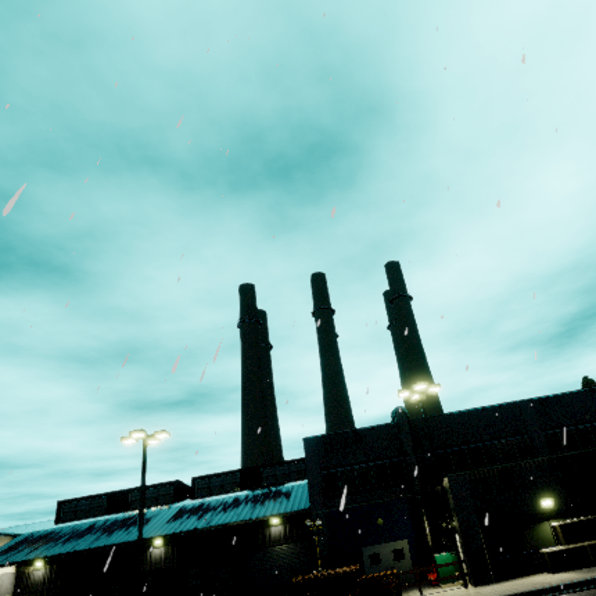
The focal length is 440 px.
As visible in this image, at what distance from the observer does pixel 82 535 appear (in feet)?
115

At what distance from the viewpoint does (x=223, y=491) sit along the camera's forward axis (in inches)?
1615

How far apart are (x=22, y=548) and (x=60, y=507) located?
7622 millimetres

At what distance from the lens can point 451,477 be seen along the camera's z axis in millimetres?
21693

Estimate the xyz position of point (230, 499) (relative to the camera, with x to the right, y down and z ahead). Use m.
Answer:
(-5.17, 16.78, 36.70)

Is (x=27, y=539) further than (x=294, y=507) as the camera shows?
Yes

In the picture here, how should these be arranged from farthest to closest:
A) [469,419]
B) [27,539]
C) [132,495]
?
1. [132,495]
2. [27,539]
3. [469,419]

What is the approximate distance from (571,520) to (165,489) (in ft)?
113

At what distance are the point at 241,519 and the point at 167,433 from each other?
34.7 ft

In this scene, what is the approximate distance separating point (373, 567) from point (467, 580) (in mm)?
7350

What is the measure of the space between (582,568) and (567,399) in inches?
586

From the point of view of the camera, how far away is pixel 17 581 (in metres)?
37.3

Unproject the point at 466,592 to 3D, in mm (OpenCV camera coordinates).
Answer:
(7510, 13160, 18281)

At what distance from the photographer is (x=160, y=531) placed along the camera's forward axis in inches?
1273

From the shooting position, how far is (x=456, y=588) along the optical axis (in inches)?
782

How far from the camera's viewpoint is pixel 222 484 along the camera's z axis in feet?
136

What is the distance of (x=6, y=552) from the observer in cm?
3484

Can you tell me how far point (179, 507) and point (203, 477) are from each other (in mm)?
4669

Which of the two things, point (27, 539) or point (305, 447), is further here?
point (27, 539)

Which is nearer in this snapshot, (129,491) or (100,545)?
(100,545)

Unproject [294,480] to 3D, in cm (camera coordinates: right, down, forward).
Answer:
(-1, 1699, 4033)

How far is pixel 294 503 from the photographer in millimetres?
32309

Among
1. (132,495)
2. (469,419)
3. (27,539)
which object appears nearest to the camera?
(469,419)
